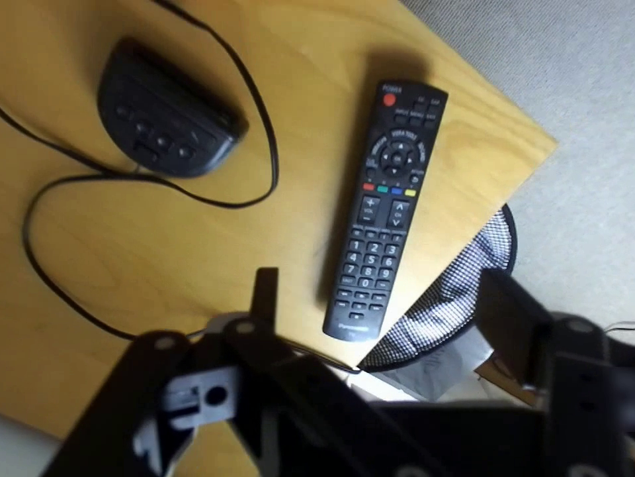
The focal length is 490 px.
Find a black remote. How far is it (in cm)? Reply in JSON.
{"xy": [384, 218], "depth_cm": 37.0}
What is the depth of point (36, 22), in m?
0.321
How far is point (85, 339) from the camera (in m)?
0.425
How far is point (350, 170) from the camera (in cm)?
37.5
